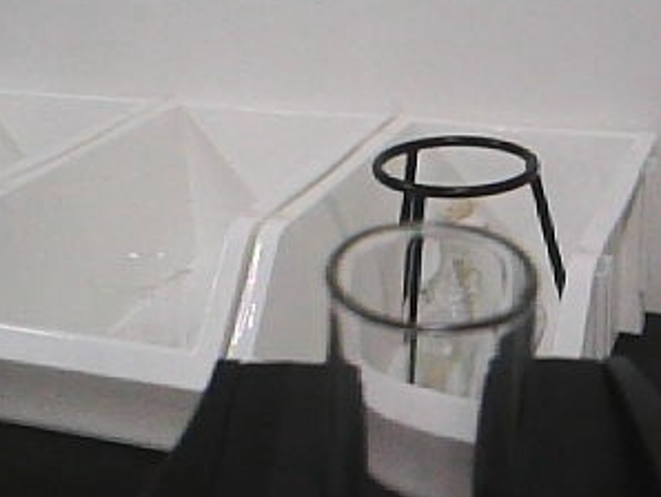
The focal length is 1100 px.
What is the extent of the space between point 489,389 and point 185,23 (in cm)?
62.2

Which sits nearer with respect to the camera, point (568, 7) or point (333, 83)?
point (568, 7)

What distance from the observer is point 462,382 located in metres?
0.107

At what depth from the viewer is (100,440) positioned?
55.7 centimetres

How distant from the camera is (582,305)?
44.5cm

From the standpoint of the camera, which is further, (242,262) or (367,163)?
(367,163)

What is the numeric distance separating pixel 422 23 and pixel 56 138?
0.273m

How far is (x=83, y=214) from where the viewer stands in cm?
62.8

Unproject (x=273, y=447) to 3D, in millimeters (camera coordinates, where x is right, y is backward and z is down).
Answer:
(-5, -99, 17)

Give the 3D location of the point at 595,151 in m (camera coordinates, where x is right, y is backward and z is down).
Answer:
(0.149, -0.606, -0.054)

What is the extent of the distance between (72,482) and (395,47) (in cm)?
29.8

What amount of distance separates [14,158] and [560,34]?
0.386 m

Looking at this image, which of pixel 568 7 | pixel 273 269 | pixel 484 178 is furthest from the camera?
pixel 568 7

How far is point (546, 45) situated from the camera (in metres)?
0.608

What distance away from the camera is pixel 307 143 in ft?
2.235

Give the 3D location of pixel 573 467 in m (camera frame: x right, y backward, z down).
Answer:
(0.020, -0.093, 0.018)

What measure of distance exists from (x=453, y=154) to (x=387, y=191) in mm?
64

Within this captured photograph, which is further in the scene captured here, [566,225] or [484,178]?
[566,225]

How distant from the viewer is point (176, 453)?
0.100m

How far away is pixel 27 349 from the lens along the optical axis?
0.531 metres

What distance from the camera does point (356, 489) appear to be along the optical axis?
101 millimetres

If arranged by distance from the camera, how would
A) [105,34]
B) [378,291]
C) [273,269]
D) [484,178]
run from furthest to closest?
[105,34], [484,178], [273,269], [378,291]

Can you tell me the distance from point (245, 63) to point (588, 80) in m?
0.219
